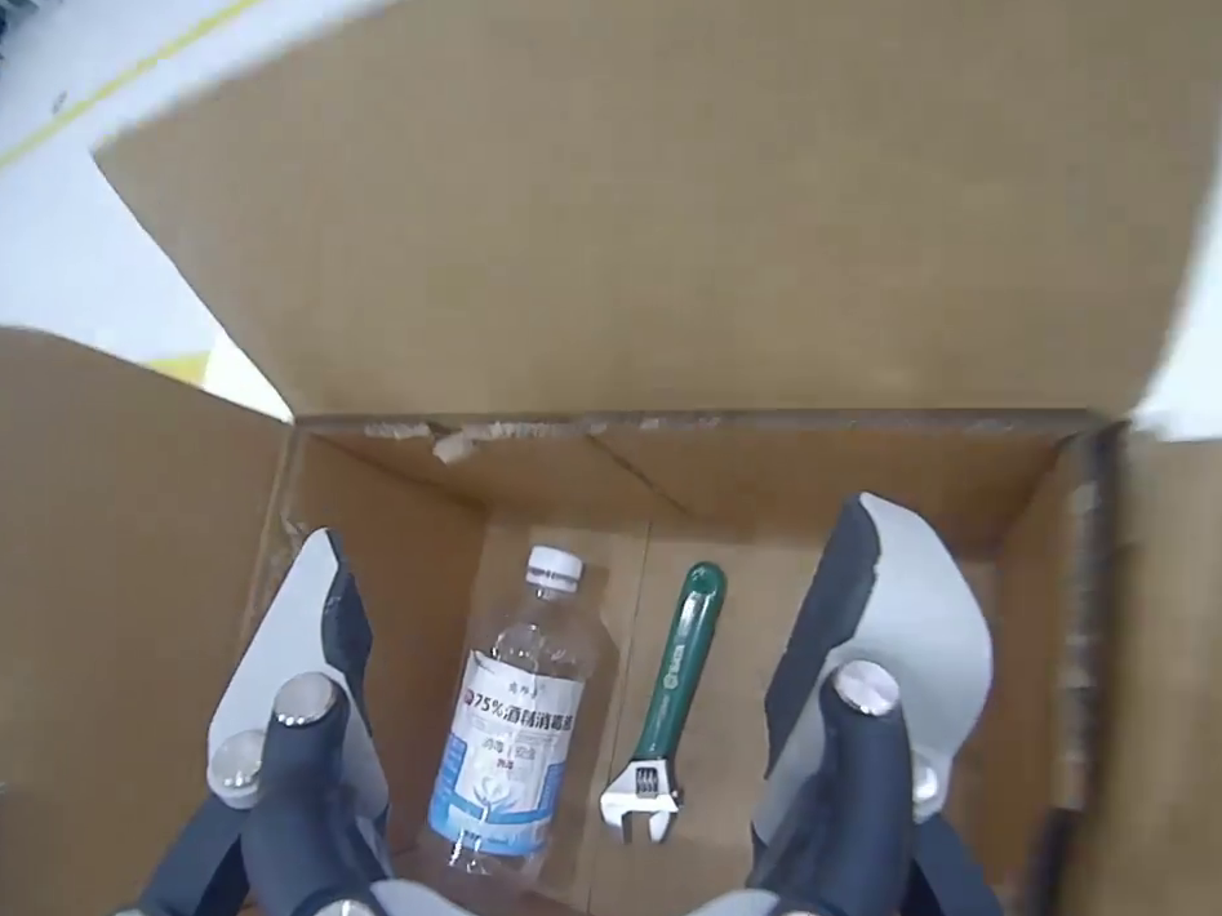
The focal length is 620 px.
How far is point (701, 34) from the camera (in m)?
0.117
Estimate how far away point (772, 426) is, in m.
0.184
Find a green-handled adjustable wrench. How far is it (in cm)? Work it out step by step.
Location: (663, 697)
Edges: (626, 839), (726, 581)
Apparent size = sqrt((726 - 626)**2 + (839 - 581)**2) = 277 px
Real size ~ 14.9 cm
Depth = focal length * real size / apparent size = 620 * 14.9 / 277 = 33.4 cm
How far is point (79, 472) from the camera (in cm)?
21.7
